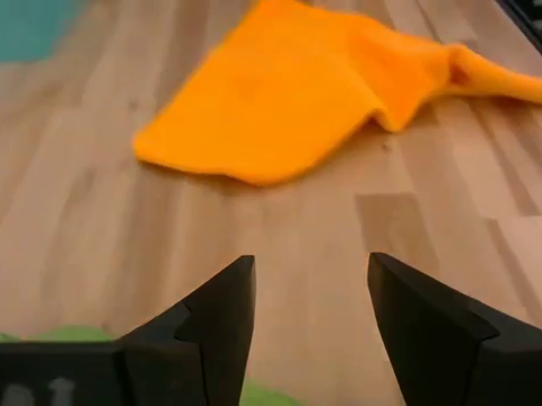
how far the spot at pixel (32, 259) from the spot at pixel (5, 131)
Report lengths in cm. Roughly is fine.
15 centimeters
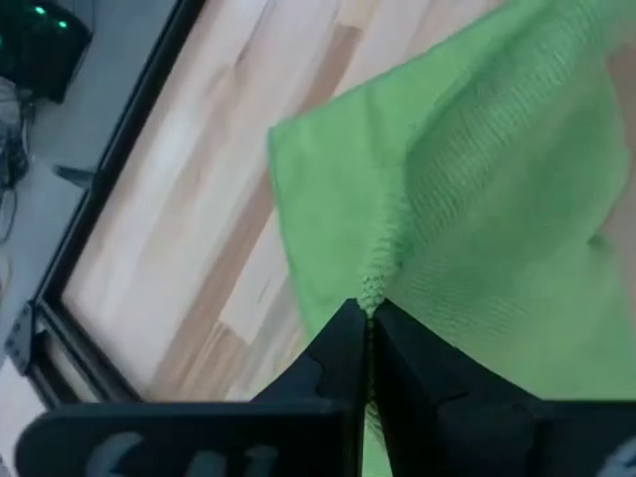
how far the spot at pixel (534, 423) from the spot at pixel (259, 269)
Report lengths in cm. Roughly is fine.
32 centimeters
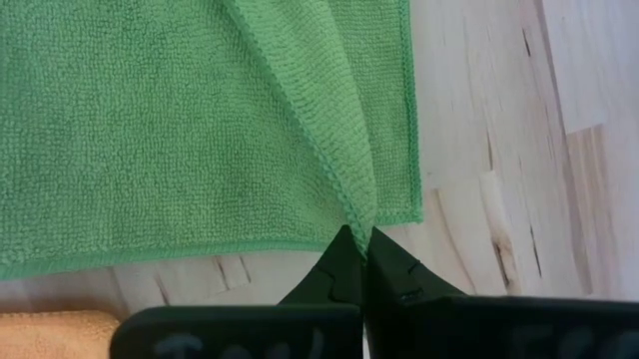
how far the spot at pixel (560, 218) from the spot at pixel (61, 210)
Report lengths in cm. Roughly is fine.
24 centimeters
